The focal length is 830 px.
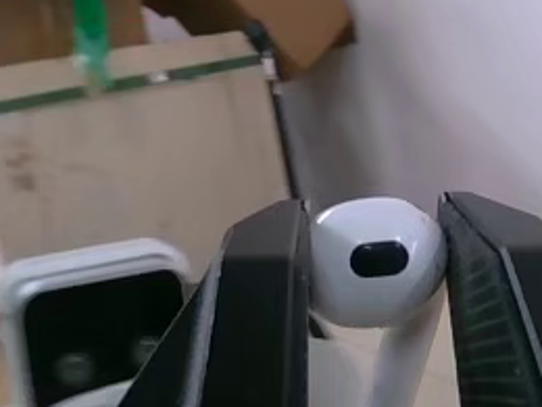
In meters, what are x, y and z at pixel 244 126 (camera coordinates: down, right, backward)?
(-0.114, -0.036, -1.211)

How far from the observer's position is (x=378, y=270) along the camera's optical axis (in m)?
0.096

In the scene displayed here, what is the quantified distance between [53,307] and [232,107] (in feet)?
3.283

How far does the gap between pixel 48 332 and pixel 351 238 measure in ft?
0.450

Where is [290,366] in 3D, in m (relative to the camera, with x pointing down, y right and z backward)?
(0.013, 0.002, -0.066)

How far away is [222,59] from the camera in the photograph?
118.7 cm

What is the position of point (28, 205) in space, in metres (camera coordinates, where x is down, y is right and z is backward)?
(0.002, -0.309, -1.079)

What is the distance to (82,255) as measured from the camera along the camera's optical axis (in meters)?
0.227

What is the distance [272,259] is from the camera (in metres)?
0.077

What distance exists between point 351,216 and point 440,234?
1.1 centimetres

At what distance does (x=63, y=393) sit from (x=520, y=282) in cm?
16.8

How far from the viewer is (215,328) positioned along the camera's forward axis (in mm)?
70

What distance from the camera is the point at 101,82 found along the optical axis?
3.642 ft

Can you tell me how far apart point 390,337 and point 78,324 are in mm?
124

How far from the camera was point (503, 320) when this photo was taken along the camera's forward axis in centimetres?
7.1

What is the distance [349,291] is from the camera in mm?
96

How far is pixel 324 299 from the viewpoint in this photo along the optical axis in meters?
0.096
